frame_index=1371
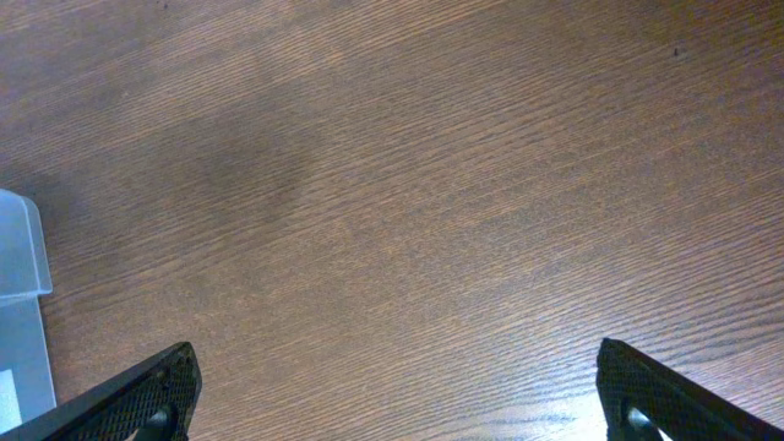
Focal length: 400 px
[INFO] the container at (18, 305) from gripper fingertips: 12 inches
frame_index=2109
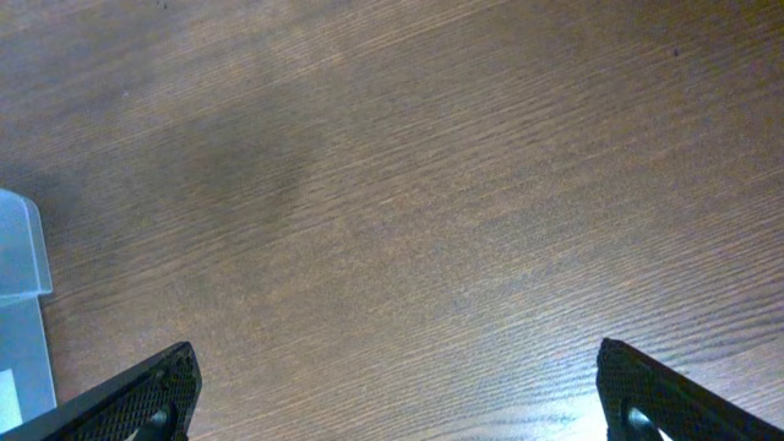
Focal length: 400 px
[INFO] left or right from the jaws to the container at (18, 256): Left
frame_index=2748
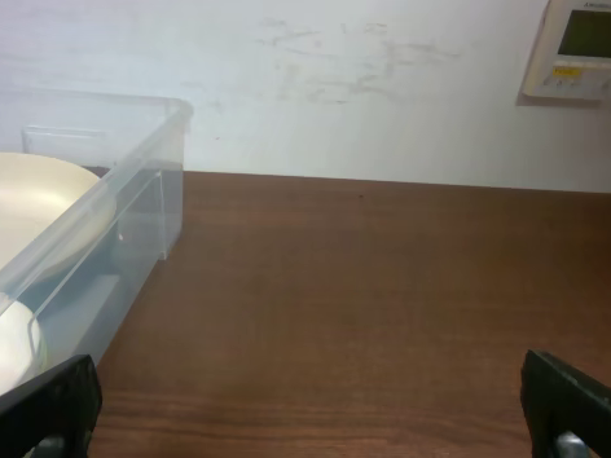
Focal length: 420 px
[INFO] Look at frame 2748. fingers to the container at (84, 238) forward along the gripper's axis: 6 inches
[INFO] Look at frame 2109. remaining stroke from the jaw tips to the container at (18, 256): 6 inches
